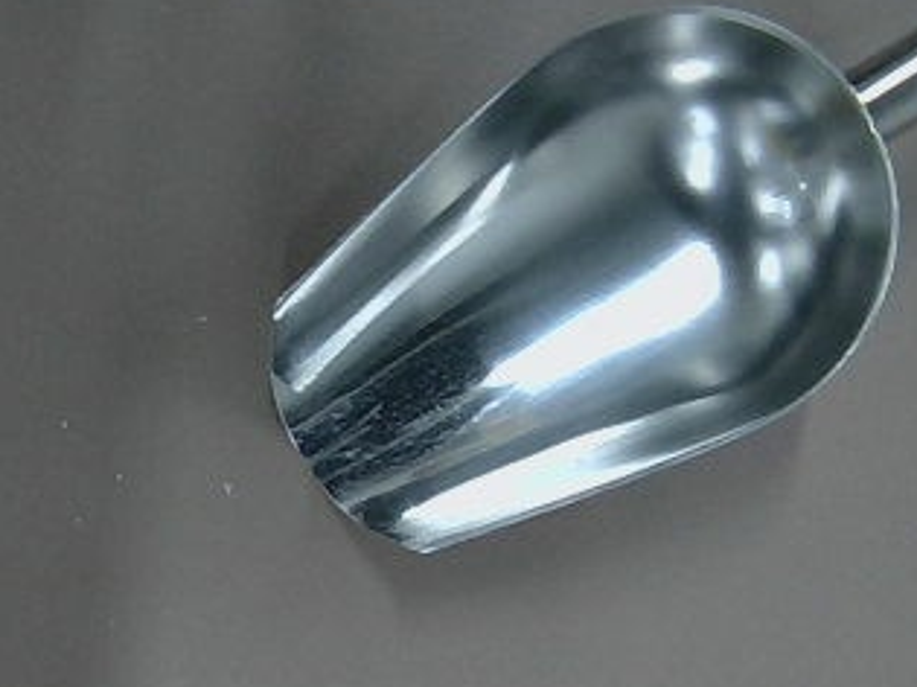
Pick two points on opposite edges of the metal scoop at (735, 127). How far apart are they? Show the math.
Physical size ~ 8.2 cm
Endpoints: (638, 18), (884, 295)
Size in pixels = sqrt((884 - 638)**2 + (295 - 18)**2) = 370 px
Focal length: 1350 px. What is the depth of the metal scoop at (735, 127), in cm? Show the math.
Distance from the camera = focal length * physical size / size in pixels = 1350 * 8.2 / 370 = 29.9 cm
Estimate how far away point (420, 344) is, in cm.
32.1
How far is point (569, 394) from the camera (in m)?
0.319
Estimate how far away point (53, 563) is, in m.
0.338
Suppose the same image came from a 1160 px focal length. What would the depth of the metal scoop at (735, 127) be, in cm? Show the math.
Distance from the camera = focal length * physical size / size in pixels = 1160 * 8.2 / 370 = 25.7 cm
